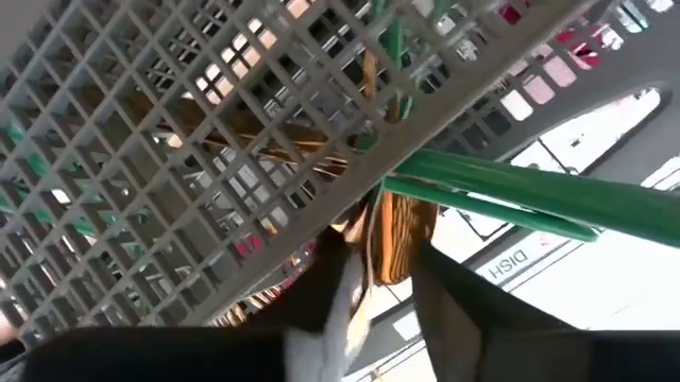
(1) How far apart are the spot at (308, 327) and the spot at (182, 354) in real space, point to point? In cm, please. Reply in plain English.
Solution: The direct distance between the spot at (308, 327) and the spot at (182, 354) works out to 2.4cm.
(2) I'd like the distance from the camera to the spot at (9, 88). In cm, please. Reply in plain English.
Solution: The spot at (9, 88) has a depth from the camera of 13.8cm.
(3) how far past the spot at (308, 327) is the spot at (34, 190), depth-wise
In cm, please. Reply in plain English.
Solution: The range offset of the spot at (34, 190) beyond the spot at (308, 327) is 8.0cm.
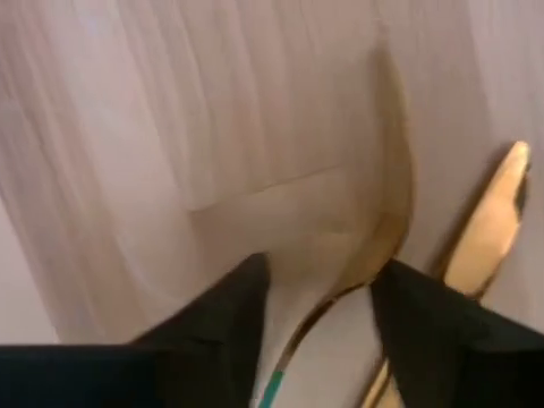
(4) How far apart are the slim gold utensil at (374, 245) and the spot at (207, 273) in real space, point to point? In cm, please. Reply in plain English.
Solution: The direct distance between the slim gold utensil at (374, 245) and the spot at (207, 273) works out to 5.1cm.
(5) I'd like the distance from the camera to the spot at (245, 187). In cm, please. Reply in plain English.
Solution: The spot at (245, 187) has a depth from the camera of 10.8cm.
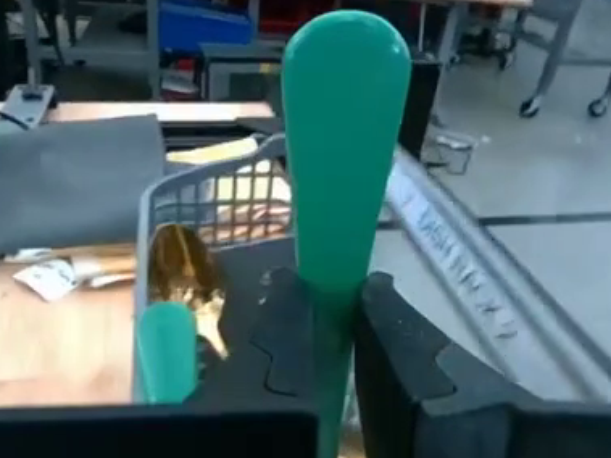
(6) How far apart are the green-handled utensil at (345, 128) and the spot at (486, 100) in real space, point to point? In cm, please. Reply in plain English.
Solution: The direct distance between the green-handled utensil at (345, 128) and the spot at (486, 100) works out to 382.8cm.
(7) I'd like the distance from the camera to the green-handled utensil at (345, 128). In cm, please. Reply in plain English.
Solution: The green-handled utensil at (345, 128) has a depth from the camera of 8.7cm.
